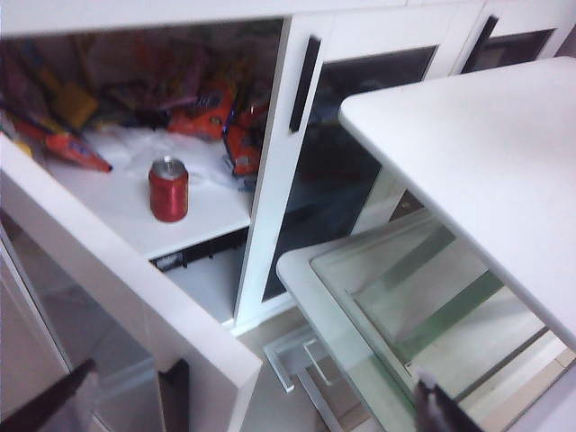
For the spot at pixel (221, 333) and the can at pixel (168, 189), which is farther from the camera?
the can at pixel (168, 189)
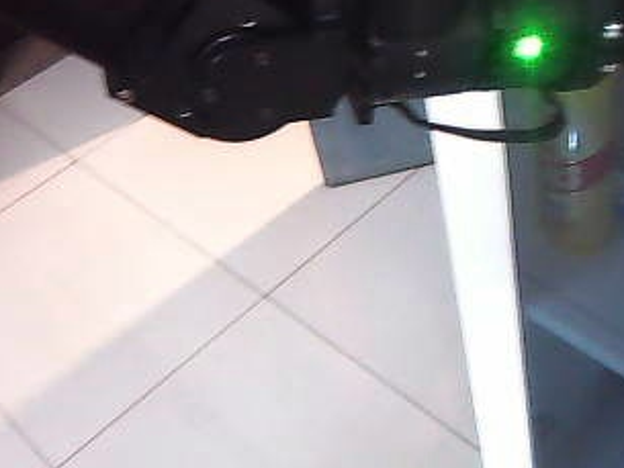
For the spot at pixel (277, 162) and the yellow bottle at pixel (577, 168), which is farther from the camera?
the spot at pixel (277, 162)
